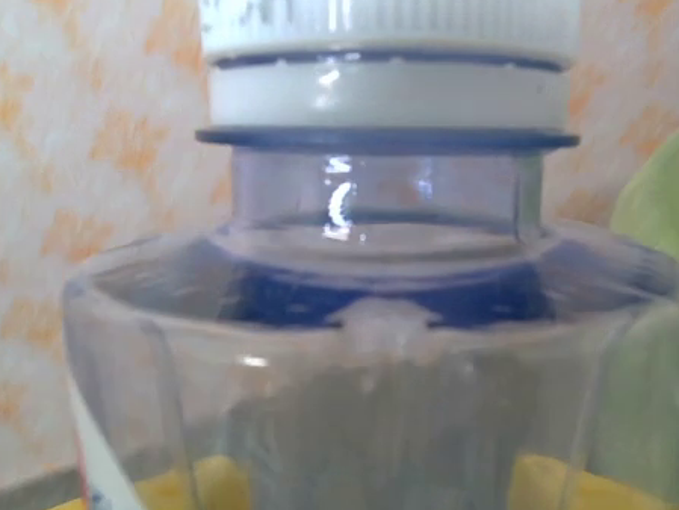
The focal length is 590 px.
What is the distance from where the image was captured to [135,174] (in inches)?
18.71

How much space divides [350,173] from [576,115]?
1.623 feet

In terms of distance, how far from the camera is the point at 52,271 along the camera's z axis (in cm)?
50.6

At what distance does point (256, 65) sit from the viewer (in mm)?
59

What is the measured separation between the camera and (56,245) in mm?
495

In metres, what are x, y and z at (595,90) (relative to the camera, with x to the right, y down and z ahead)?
(0.217, -0.140, 0.488)

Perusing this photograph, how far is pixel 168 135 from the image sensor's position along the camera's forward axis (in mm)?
463

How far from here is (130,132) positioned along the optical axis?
1.503ft

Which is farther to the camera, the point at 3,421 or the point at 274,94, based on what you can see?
the point at 3,421

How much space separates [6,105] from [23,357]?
22.8 centimetres

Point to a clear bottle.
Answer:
(377, 406)

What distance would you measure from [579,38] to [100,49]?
0.365m

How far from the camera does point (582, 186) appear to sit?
53.4cm

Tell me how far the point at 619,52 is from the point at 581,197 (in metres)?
0.132

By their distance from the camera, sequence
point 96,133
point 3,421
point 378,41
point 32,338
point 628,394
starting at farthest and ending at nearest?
point 3,421 → point 32,338 → point 96,133 → point 628,394 → point 378,41

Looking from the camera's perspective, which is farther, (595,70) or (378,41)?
(595,70)

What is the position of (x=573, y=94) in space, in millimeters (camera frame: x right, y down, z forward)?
(198, -136, 488)

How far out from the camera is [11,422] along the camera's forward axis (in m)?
0.575
